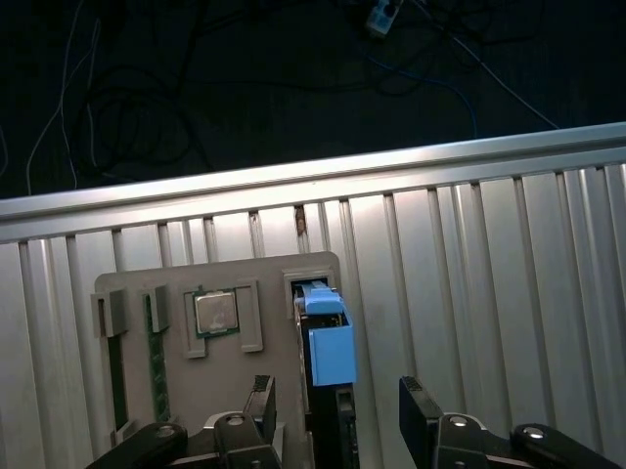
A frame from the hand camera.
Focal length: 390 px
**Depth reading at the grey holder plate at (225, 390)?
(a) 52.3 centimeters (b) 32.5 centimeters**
(b) 32.5 centimeters

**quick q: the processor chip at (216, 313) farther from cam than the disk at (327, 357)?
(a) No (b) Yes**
(b) Yes

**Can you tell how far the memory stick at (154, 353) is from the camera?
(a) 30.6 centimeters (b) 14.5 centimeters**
(a) 30.6 centimeters

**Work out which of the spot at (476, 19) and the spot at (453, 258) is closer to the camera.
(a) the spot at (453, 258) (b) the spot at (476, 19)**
(a) the spot at (453, 258)

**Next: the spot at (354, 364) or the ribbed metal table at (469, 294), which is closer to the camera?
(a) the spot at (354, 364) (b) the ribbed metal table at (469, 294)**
(a) the spot at (354, 364)

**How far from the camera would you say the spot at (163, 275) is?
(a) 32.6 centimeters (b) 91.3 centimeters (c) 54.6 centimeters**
(a) 32.6 centimeters

